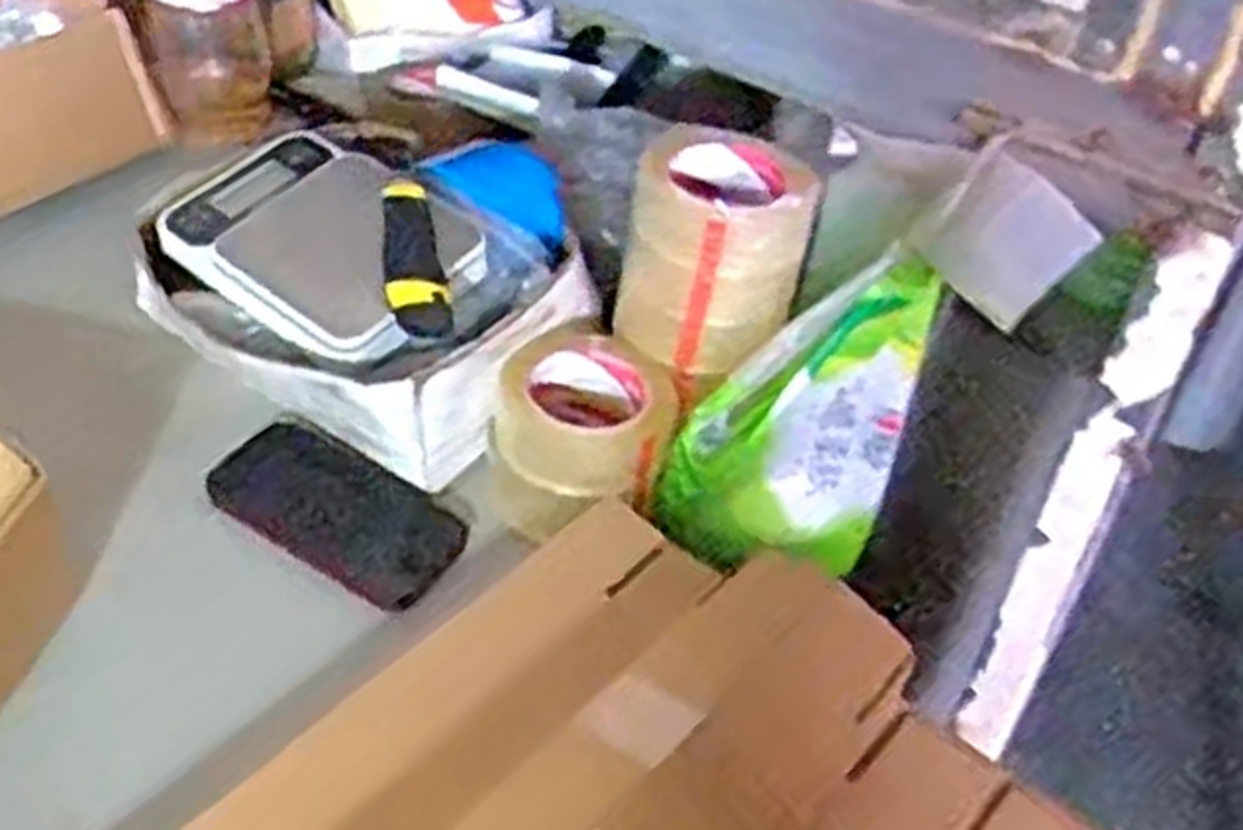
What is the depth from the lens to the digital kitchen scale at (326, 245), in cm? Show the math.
Edges: (165, 207), (401, 347)
Physical size across the view: about 19.3 cm
Size in pixels = sqrt((401 - 165)^2 + (347 - 207)^2) = 274 px
Focal length: about 1340 px
Distance from the camera = focal length * physical size / size in pixels = 1340 * 19.3 / 274 = 94.4 cm
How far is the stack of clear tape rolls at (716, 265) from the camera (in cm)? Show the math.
Edges: (749, 137), (683, 405)
Physical size across the view: about 18.6 cm
Size in pixels = sqrt((749 - 683)^2 + (405 - 137)^2) = 276 px
Distance from the camera = focal length * physical size / size in pixels = 1340 * 18.6 / 276 = 90.3 cm
